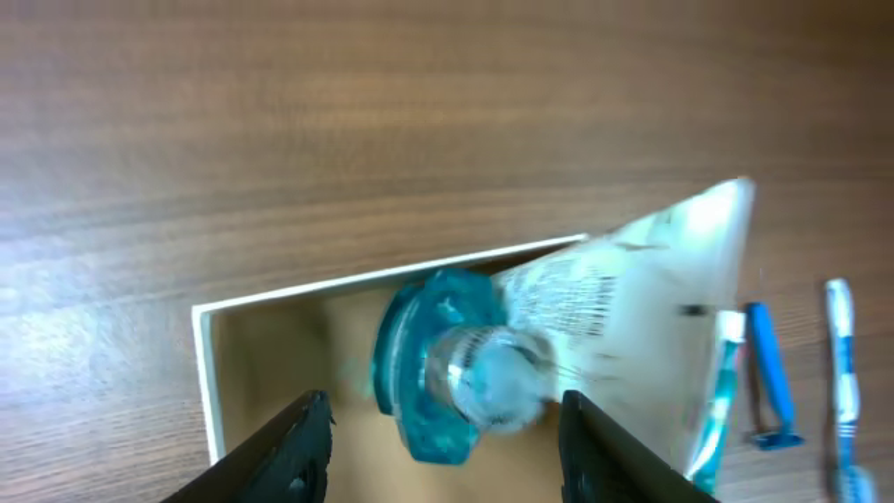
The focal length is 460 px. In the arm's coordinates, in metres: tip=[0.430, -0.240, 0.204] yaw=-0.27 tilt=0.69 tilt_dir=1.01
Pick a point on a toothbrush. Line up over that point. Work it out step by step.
Toothbrush: at (838, 365)
Where the gripper would land: (370, 365)
Offset right in the picture ≈ 0.391 m
Offset up in the picture ≈ -0.002 m
Picture right, in the arm's axes = (cos(yaw), sin(yaw)) = (cos(-0.27), sin(-0.27)) = (0.964, -0.267)
Picture up, in the arm's axes = (-sin(yaw), cos(yaw)) = (0.267, 0.964)
Move = offset right * picture right + offset up * picture up = 0.391 * (0.964, -0.267) + (-0.002) * (0.267, 0.964) = (0.376, -0.106) m
New position = tip + move = (0.430, -0.240) + (0.376, -0.106) = (0.806, -0.346) m
Distance to move = sqrt(0.376^2 + (-0.106)^2) = 0.391 m
Lined up to begin with (within 0.02 m)? 0.391 >= 0.02, so no
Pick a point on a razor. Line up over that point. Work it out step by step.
Razor: at (771, 366)
Where the gripper would land: (370, 365)
Offset right in the picture ≈ 0.310 m
Offset up in the picture ≈ -0.001 m
Picture right, in the arm's axes = (cos(yaw), sin(yaw)) = (cos(-0.27), sin(-0.27)) = (0.964, -0.267)
Picture up, in the arm's axes = (-sin(yaw), cos(yaw)) = (0.267, 0.964)
Move = offset right * picture right + offset up * picture up = 0.310 * (0.964, -0.267) + (-0.001) * (0.267, 0.964) = (0.299, -0.084) m
New position = tip + move = (0.430, -0.240) + (0.299, -0.084) = (0.729, -0.324) m
Distance to move = sqrt(0.299^2 + (-0.084)^2) = 0.311 m
Lined up to begin with (within 0.02 m)? 0.311 >= 0.02, so no
